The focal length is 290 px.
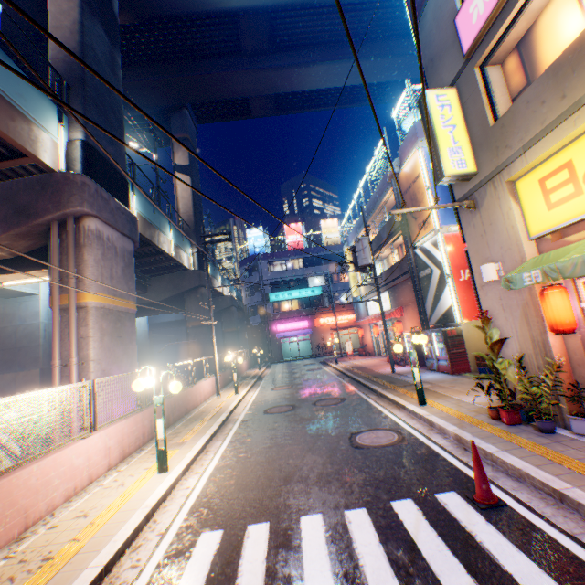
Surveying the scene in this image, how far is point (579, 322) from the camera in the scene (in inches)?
223

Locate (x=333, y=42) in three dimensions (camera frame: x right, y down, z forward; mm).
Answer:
(3327, -20446, 23922)

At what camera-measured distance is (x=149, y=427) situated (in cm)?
932

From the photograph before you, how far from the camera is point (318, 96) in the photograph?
29.2m

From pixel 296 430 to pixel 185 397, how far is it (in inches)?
236

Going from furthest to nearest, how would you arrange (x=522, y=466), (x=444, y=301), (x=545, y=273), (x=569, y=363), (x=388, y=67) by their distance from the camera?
1. (x=388, y=67)
2. (x=444, y=301)
3. (x=569, y=363)
4. (x=545, y=273)
5. (x=522, y=466)

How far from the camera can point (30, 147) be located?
905 cm

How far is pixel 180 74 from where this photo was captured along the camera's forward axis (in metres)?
23.4

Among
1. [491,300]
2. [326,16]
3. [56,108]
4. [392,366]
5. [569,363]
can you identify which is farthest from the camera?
[326,16]

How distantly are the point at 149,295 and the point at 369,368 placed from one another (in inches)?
695

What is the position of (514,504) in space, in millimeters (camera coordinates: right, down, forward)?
(3191, 3046, 4211)

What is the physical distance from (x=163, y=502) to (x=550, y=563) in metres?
5.89

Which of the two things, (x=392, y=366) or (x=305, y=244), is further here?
(x=305, y=244)

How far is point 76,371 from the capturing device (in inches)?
366

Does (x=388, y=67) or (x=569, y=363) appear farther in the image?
(x=388, y=67)

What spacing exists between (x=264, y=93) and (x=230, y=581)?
30860 millimetres

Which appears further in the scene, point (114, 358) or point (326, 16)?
point (326, 16)

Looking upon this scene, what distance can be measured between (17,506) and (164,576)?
301cm

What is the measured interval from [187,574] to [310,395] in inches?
427

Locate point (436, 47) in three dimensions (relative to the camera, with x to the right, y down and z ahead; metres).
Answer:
(4.13, -7.01, 8.39)

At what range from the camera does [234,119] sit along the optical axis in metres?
30.3

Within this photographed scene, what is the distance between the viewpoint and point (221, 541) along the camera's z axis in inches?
169

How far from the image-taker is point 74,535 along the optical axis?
461 cm
